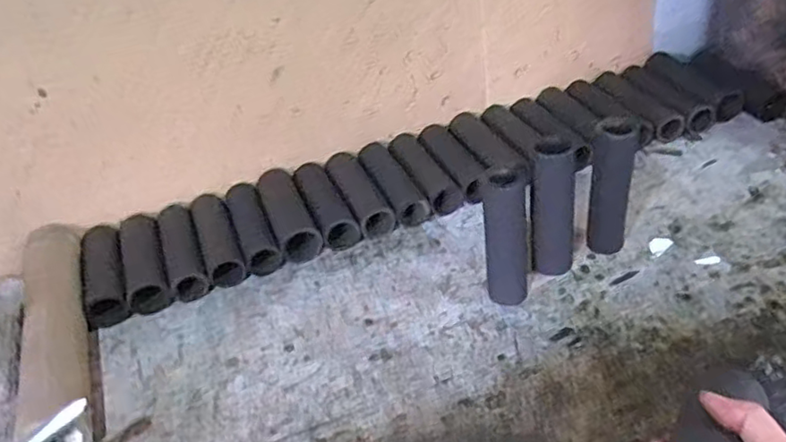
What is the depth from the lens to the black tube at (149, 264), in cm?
89.1
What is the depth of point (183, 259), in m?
0.87
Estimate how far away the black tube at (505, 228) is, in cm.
71.2
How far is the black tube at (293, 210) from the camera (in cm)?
93.8
